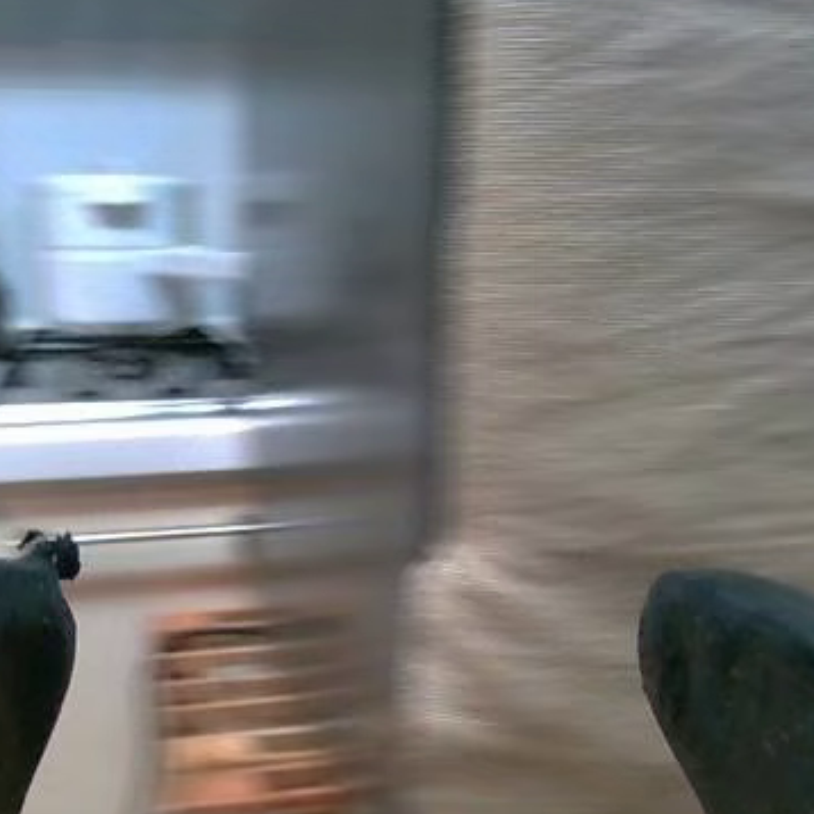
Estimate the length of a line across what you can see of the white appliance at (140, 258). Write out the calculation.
True size: about 16.3 cm
Endpoints: (140, 176), (140, 335)
Size in the image = 335 - 176 = 159 px
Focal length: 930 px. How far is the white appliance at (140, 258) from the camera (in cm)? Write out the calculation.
Distance = focal length * true size / size in the image = 930 * 16.3 / 159 = 95.3 cm
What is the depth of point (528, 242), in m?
0.29
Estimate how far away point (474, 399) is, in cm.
30.6
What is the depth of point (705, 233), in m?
0.29
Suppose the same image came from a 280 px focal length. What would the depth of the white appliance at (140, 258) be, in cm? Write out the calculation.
Distance = focal length * true size / size in the image = 280 * 16.3 / 159 = 28.7 cm
